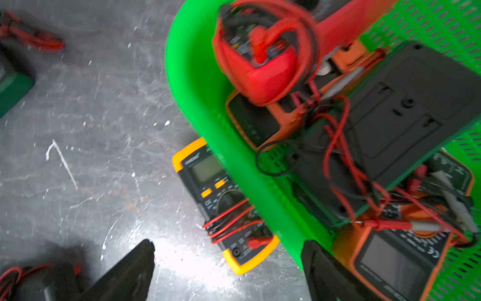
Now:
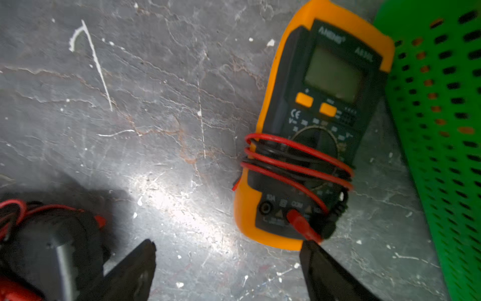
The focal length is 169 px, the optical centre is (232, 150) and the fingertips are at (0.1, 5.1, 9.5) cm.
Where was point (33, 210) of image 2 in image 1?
[28, 271]
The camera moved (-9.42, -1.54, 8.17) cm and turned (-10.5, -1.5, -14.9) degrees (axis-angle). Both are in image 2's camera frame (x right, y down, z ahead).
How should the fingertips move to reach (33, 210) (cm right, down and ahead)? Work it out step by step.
In image 1: (28, 271)
Lens distortion: small, but non-square pixels can throw off triangulation
Estimated depth: about 13.2 cm
Right of the camera: about -15.6 cm
Down from the camera: about 4.4 cm
Offset = (right, down, depth) - fingertips = (-15.6, 4.4, 13.2) - (0.1, 5.1, 9.5) = (-15.7, -0.7, 3.7) cm
If I closed now, would that point be between the fingertips? no
